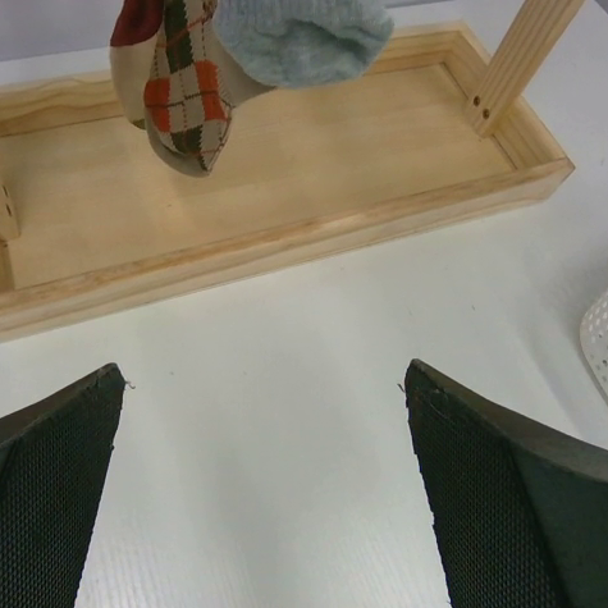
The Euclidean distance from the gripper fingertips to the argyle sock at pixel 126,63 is 9.7 inches.
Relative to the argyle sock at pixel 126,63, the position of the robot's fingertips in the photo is lower.
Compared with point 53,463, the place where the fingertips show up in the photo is higher.
